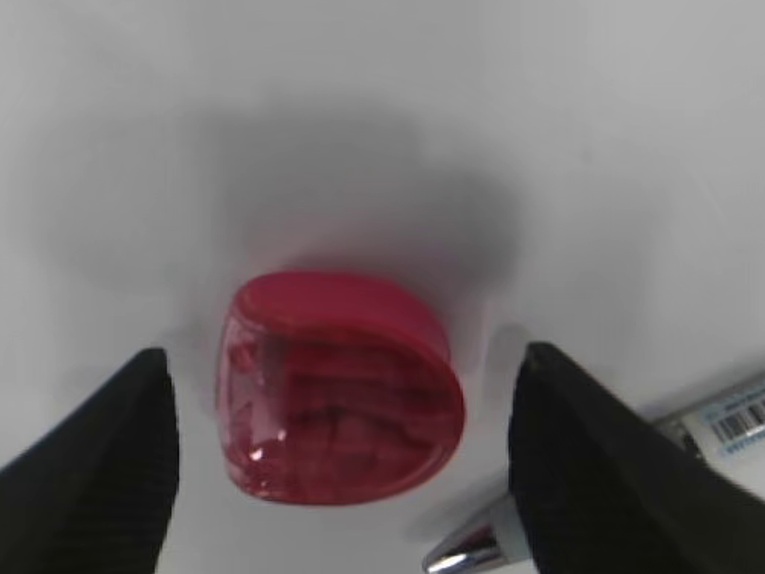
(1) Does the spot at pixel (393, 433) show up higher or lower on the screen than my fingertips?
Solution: lower
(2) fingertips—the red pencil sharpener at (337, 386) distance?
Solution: 0.3 centimeters
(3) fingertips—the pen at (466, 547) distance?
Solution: 5.1 centimeters
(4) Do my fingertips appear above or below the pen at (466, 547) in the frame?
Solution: above
